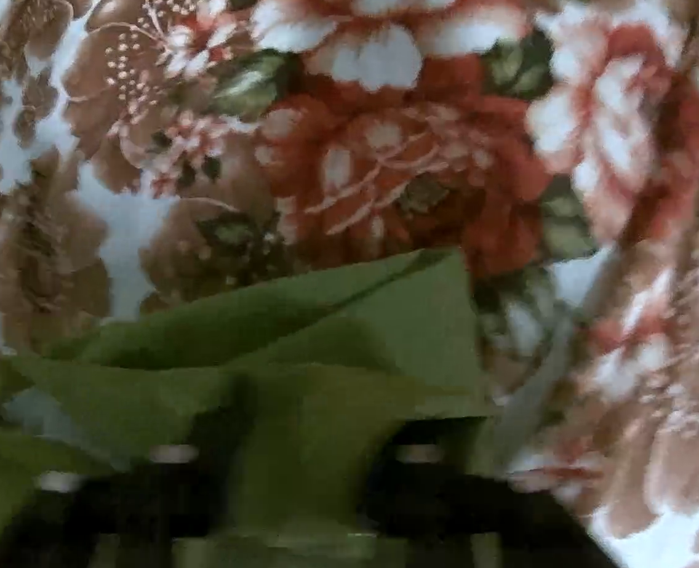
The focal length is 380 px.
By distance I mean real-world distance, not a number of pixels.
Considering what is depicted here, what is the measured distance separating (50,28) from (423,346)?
1.362 feet

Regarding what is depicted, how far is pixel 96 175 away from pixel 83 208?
0.03 m

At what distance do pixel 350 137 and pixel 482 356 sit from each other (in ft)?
0.40

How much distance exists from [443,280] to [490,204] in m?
0.04

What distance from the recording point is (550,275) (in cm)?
15.5

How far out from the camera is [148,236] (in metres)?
0.21

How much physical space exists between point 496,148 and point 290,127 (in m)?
0.10

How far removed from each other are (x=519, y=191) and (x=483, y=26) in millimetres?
94

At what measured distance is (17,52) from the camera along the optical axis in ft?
0.75

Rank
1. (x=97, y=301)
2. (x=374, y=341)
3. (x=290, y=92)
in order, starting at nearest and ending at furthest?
(x=374, y=341) → (x=290, y=92) → (x=97, y=301)

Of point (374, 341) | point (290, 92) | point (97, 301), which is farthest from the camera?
point (97, 301)

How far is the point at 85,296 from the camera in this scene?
0.22m

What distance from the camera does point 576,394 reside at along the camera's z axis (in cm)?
14.5

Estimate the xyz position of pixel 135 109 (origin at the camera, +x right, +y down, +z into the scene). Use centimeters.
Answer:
(-14.4, -12.4, 21.2)

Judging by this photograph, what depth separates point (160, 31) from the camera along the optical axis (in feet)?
0.65

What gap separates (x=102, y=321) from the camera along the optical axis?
21.8 cm

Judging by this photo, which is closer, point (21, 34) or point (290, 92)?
point (290, 92)

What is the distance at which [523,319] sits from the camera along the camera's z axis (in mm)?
158

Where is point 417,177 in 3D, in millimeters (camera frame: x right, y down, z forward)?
(33, -50, 171)

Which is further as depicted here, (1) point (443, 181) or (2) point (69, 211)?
(2) point (69, 211)

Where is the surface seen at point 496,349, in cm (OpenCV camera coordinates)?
(6.7, 2.9, 16.0)

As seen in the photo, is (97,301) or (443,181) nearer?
(443,181)

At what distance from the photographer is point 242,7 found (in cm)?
18.7
